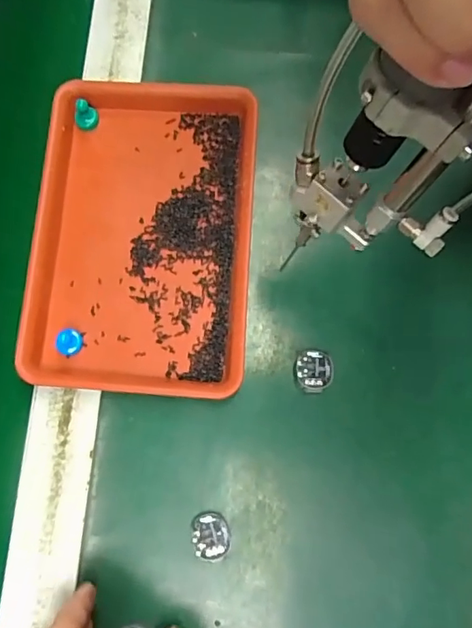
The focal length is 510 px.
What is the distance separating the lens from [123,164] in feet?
1.289

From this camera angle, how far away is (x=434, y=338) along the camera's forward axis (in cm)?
37.1

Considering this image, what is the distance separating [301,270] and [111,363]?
152mm

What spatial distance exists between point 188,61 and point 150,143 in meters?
0.079

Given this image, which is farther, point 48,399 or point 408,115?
point 48,399

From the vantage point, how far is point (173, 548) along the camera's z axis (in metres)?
0.334

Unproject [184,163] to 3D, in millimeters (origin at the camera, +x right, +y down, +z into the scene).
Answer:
(-41, -117, 396)

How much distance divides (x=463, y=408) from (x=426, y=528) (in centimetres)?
8.5

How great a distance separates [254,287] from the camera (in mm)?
375

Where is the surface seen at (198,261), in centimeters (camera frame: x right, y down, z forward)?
(-2.9, -3.9, 37.8)

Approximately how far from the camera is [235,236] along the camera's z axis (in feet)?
1.242

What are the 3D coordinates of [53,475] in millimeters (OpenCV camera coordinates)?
(-127, 112, 342)

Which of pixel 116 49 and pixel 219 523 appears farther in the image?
pixel 116 49

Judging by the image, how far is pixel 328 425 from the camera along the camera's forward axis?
1.194 feet

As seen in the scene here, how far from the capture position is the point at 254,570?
13.18 inches

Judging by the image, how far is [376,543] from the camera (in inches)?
13.70

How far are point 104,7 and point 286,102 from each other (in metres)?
0.180

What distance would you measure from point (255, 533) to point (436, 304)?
200mm

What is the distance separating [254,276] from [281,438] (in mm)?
117

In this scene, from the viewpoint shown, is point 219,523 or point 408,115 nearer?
point 408,115

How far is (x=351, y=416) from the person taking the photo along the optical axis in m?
0.366

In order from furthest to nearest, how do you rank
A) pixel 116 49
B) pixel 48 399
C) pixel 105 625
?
pixel 116 49 > pixel 48 399 > pixel 105 625

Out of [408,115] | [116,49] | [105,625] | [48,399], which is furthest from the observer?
[116,49]
